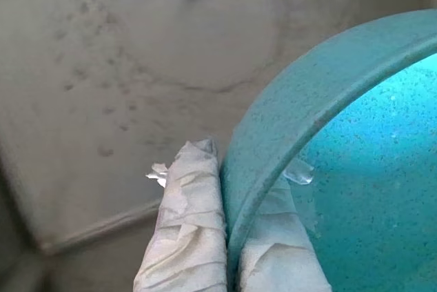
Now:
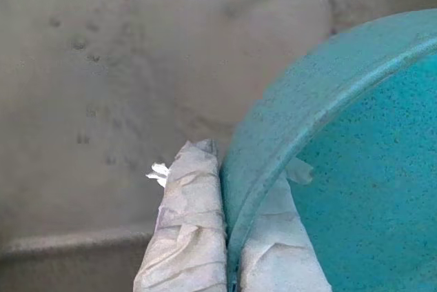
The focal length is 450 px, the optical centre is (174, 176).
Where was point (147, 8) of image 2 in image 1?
[124, 13]
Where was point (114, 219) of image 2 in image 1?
[148, 196]
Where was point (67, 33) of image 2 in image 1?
[66, 51]
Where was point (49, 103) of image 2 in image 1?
[66, 111]
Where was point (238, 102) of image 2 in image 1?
[224, 67]
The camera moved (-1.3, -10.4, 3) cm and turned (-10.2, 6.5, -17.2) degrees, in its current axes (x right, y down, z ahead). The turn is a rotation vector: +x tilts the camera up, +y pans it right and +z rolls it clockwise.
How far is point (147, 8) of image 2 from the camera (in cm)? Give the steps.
Same point in image 1: (124, 13)
Lens distortion: small
With the camera's turn undone = (124, 13) rotated by (10.2, -6.5, 17.2) degrees = (134, -104)
Disparity in y = -104 - 8 = -112 px
Pixels from centre = -104 - 176 = -280 px
Depth = (focal length · move down - pixels from centre · move ahead) / disparity = (450 · (-10.4) - (-280) · 3) / (-112) = (-4680 - (-840)) / (-112) = -3840 / (-112) = 34.3 cm
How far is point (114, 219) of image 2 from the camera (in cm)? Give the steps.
Same point in image 1: (148, 196)
Lens distortion: small
With the camera's turn undone = (148, 196) rotated by (10.2, -6.5, 17.2) degrees = (104, 100)
Disparity in y = 100 - 219 = -119 px
Pixels from centre = 100 - 176 = -76 px
Depth = (focal length · move down - pixels from centre · move ahead) / disparity = (450 · (-10.4) - (-76) · 3) / (-119) = (-4680 - (-228)) / (-119) = -4452 / (-119) = 37.4 cm
